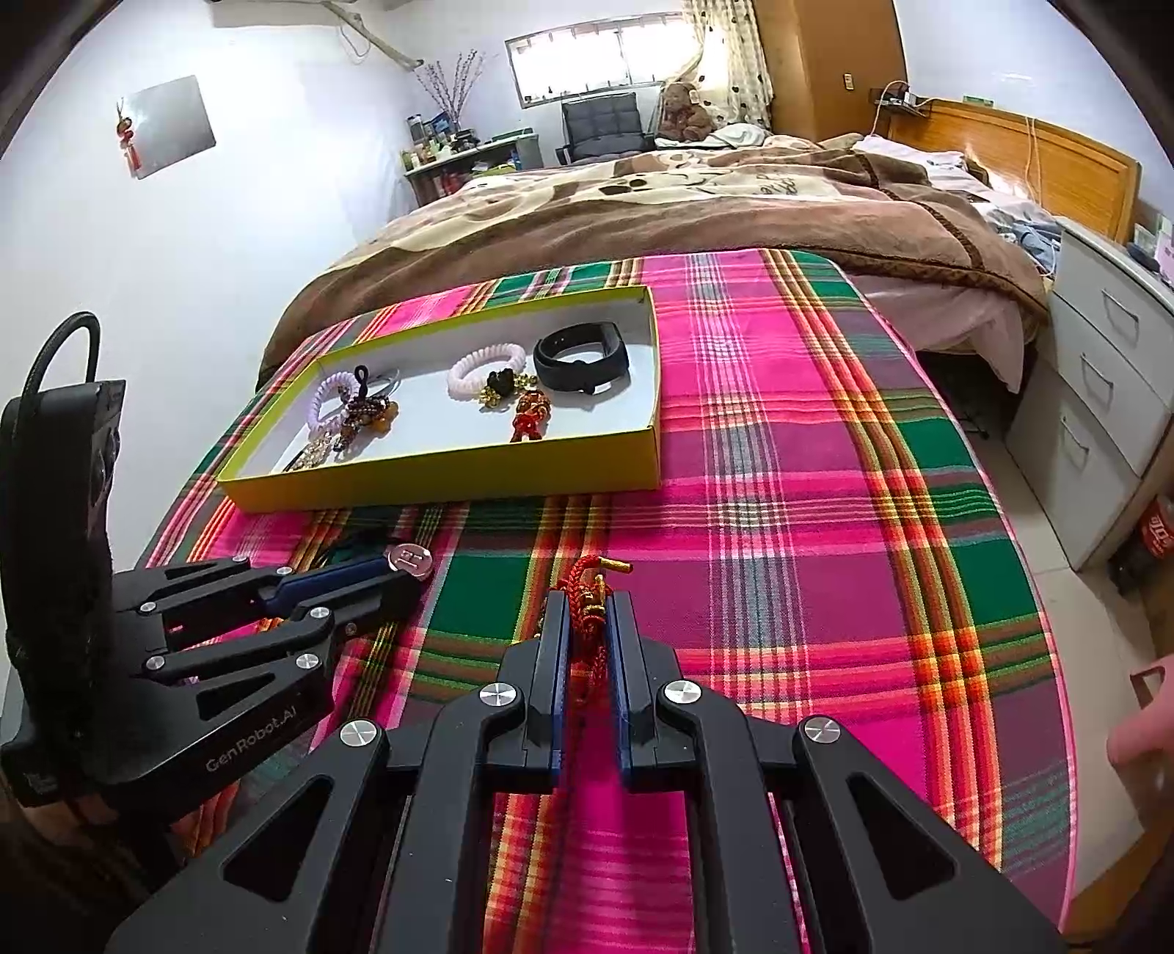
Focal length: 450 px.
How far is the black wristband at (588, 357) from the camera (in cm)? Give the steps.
True size ≈ 5.1 cm
Edge pixels: (536, 371), (626, 348)
Apparent size = √((626 - 536)² + (371 - 348)²) = 93 px
Depth = focal length × true size / apparent size = 450 × 5.1 / 93 = 24.7 cm
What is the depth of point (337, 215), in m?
1.620
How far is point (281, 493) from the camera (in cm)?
22.1
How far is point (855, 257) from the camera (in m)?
0.548
